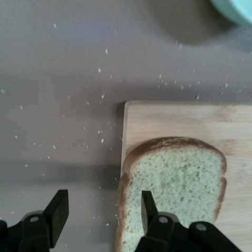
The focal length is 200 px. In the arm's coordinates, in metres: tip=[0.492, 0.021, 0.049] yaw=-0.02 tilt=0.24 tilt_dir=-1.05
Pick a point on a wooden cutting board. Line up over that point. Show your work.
Wooden cutting board: pixel (249, 131)
Going straight down, the gripper lands at: (101, 167)
Error right in the image ~ 0.151 m
Error up in the image ~ 0.037 m
Image right, in the arm's axes = (cos(yaw), sin(yaw)) = (cos(-0.02), sin(-0.02)) = (1.000, -0.020)
Image up, in the arm's axes = (-sin(yaw), cos(yaw)) = (0.020, 1.000)
Move = error right * image right + error up * image up = 0.151 * (1.000, -0.020) + 0.037 * (0.020, 1.000) = (0.152, 0.034) m
Target = tip + move = (0.492, 0.021) + (0.152, 0.034) = (0.644, 0.055) m
Distance to move = sqrt(0.152**2 + 0.034**2) = 0.156 m
Lined up before moving (within 0.02 m)? 0.156 >= 0.02, so no
